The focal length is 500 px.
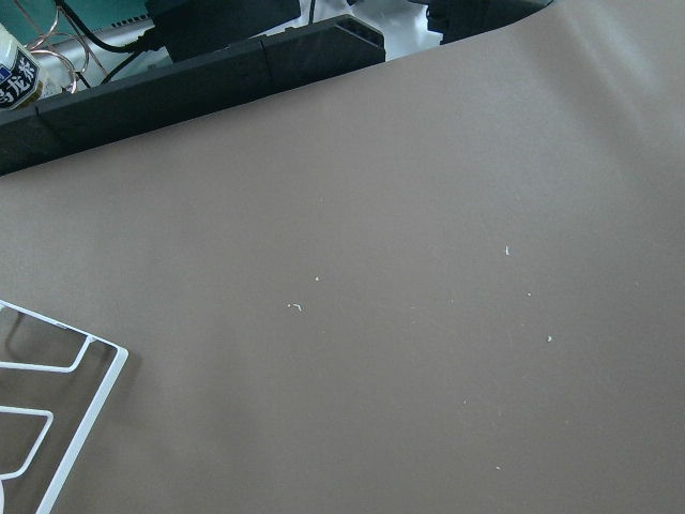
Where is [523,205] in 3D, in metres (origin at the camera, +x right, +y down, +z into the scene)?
(0.142, -0.043, 0.392)

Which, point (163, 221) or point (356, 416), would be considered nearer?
point (356, 416)

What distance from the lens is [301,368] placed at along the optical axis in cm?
35.4

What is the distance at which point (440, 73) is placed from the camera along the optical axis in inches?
17.34

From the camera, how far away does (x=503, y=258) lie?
377mm

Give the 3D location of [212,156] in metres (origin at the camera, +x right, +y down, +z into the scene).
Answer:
(-0.110, -0.087, 0.419)

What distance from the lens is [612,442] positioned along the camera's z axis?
0.329 metres

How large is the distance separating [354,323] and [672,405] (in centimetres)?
22.2

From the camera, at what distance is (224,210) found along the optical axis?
0.401 meters

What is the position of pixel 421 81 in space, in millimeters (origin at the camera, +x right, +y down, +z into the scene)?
(69, -156, 438)

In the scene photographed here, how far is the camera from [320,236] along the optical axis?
38.9 centimetres

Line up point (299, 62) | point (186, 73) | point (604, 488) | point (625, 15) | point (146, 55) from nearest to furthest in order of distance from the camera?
point (604, 488), point (186, 73), point (299, 62), point (625, 15), point (146, 55)

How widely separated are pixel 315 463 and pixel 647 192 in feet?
1.069

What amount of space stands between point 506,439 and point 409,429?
6.5cm

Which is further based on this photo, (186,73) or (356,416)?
(186,73)

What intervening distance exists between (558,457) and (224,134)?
35.4cm

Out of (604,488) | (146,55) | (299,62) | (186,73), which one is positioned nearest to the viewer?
(604,488)

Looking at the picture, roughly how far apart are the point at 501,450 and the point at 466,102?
280 mm

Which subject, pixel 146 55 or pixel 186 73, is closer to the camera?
pixel 186 73

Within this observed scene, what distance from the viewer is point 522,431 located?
333 millimetres

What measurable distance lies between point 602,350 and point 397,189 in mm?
191

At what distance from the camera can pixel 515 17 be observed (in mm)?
480

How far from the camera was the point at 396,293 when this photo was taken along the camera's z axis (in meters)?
0.371
